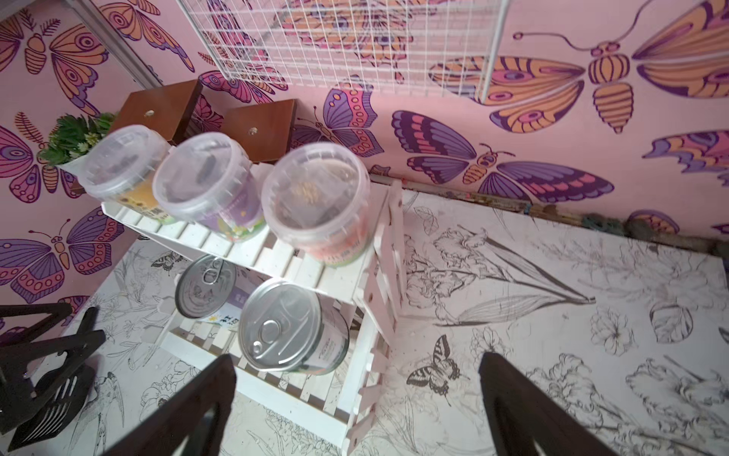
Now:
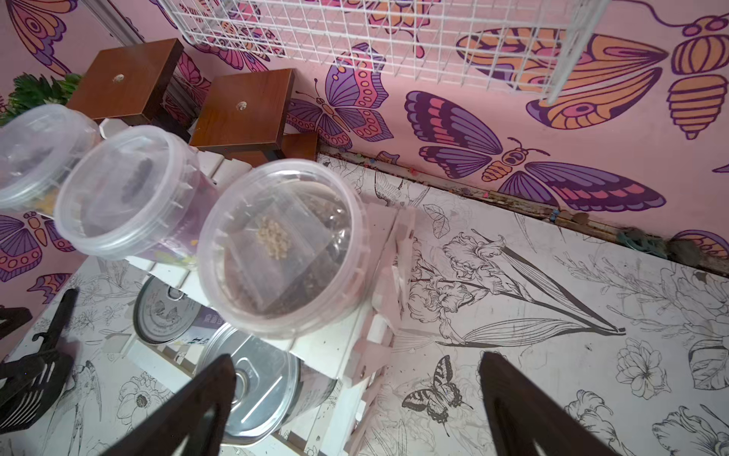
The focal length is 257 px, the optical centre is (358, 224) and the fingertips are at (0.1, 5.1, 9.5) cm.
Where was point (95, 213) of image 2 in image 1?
[178, 192]
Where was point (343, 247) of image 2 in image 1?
[354, 189]
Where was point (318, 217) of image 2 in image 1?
[337, 176]
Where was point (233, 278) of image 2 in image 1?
[283, 217]
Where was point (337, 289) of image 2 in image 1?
[351, 212]
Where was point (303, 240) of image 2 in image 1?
[328, 190]
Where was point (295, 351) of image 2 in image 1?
[319, 288]
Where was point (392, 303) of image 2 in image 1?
[390, 270]
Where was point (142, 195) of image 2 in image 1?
[212, 178]
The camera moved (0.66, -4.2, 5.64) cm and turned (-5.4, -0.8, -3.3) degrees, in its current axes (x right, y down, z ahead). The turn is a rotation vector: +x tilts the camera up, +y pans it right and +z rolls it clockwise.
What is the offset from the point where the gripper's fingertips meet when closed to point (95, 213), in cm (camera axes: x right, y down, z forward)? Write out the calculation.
In image 1: (178, 192)
Lens distortion: small
Without the rotation = (178, 192) rotated by (5.4, 0.8, 3.3) degrees = (183, 157)
Disparity in x = 183 − 95 = 88 px
Pixels from centre = 183 − 358 = -175 px
Depth = (focal length × move right − pixels from centre × move ahead) ÷ disparity = (257 × 0.66 − (-175) × 5.64) ÷ 88 = (169.62 − (-987)) ÷ 88 = 1156.62 ÷ 88 = 13.1 cm
Right of the camera = (x − centre x) × depth ÷ focal length = (95 − 358) × 13.1 ÷ 257 = -13.4 cm
Down from the camera = (y − centre y) × depth ÷ focal length = (213 − 224) × 13.1 ÷ 257 = -0.6 cm
Offset = (right, down, depth) − fingertips = (-13.4, -0.6, 13.1) − (0.1, 5.1, 9.5) = (-13.5, -5.7, 3.6) cm
Would closing now pinch that exact spot? no
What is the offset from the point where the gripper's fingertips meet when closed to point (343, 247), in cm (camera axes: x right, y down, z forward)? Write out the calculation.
In image 1: (354, 189)
Lens distortion: small
Without the rotation = (354, 189) rotated by (5.4, 0.8, 3.3) degrees = (360, 164)
Disparity in y = 164 − 247 = -83 px
Pixels from centre = 164 − 224 = -60 px
Depth = (focal length × move down − pixels from centre × move ahead) ÷ disparity = (257 × (-4.2) − (-60) × 5.64) ÷ (-83) = (-1079.4 − (-338.4)) ÷ (-83) = -741 ÷ (-83) = 8.9 cm
Right of the camera = (x − centre x) × depth ÷ focal length = (343 − 358) × 8.9 ÷ 257 = -0.5 cm
Down from the camera = (y − centre y) × depth ÷ focal length = (247 − 224) × 8.9 ÷ 257 = 0.8 cm
Offset = (right, down, depth) − fingertips = (-0.5, 0.8, 8.9) − (0.1, 5.1, 9.5) = (-0.6, -4.3, -0.6) cm
Would closing now pinch that exact spot? no
